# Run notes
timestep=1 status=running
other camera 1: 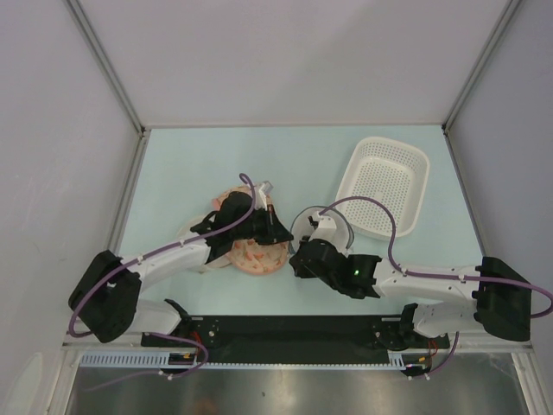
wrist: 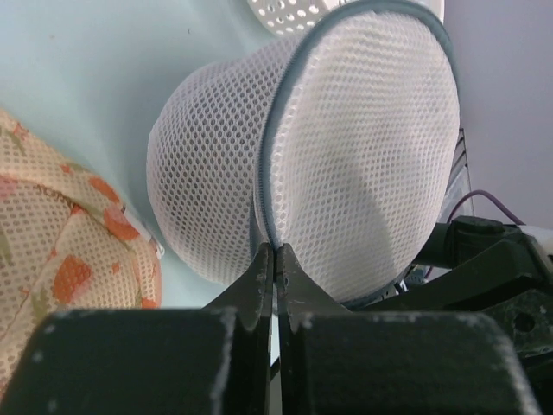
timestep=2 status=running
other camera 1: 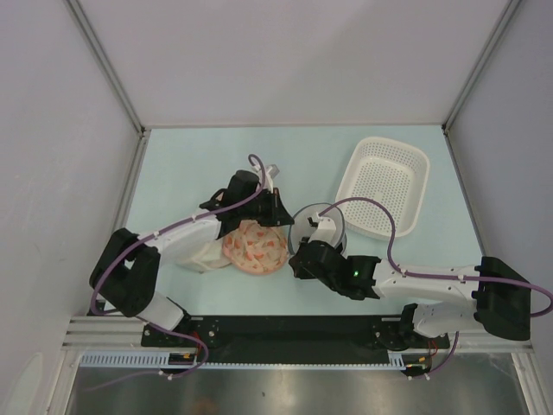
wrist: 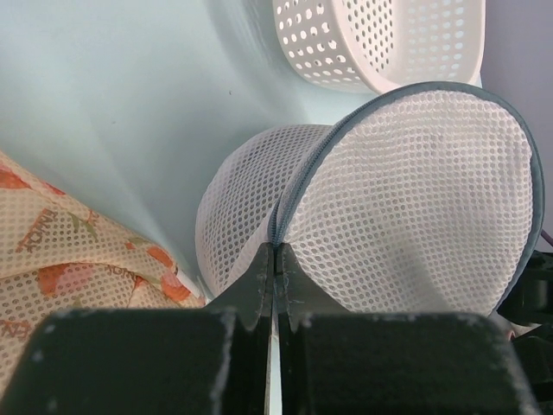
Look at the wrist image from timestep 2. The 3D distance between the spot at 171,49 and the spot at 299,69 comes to 4 inches.
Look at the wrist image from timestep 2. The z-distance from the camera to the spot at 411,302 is 7 inches.
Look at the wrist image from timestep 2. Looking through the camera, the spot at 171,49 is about 9 inches away.
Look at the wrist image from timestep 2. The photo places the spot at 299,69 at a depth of 11 inches.
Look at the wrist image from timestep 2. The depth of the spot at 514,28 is 21 inches.
